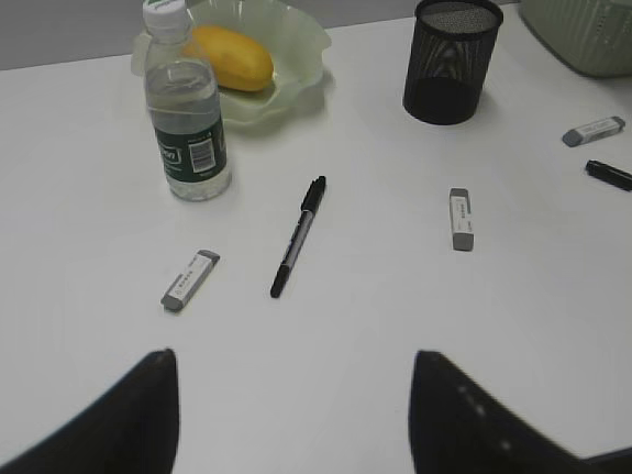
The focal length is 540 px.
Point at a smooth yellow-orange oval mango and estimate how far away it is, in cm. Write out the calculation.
Position in the image: (242, 63)
Edges: (222, 86), (239, 33)
Apparent size = sqrt((239 - 222)**2 + (86 - 33)**2) = 56 px
True size ~ 6.0 cm
Distance = focal length * true size / apparent size = 540 * 6.0 / 56 = 57.9 cm
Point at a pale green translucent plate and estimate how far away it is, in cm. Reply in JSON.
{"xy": [296, 41], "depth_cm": 62.0}
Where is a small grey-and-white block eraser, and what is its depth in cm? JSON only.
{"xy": [459, 202], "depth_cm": 47.1}
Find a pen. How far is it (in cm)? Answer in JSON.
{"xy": [310, 204], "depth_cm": 47.9}
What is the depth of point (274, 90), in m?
0.609
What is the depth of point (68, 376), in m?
0.385
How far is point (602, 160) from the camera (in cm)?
51.5
